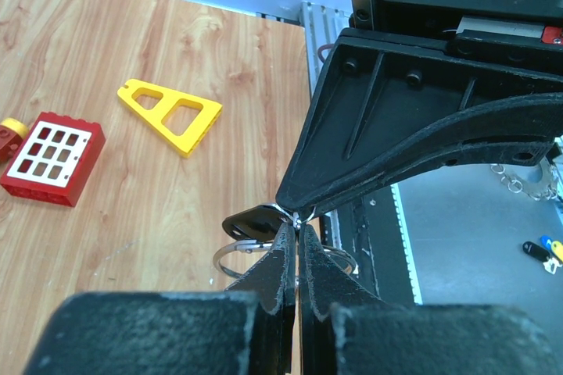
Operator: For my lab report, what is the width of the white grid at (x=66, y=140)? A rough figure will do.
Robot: 6 cm
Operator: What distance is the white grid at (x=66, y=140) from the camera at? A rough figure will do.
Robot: 38 cm
